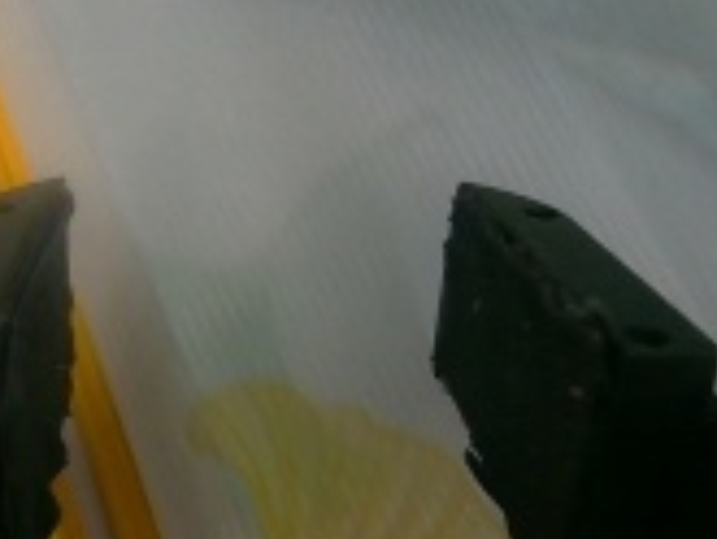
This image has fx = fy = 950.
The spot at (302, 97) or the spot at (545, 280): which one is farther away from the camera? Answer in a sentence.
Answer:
I think the spot at (302, 97).
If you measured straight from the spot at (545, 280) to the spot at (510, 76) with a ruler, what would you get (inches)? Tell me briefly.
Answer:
About 2.6 in, straight-line.
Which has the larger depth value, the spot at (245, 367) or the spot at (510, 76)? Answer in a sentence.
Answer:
The spot at (510, 76) is the more distant one.
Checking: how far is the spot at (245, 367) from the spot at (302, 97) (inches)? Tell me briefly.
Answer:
Close to 1.6 in.
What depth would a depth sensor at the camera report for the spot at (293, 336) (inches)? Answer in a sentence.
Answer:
The camera is 4.9 in from the spot at (293, 336).
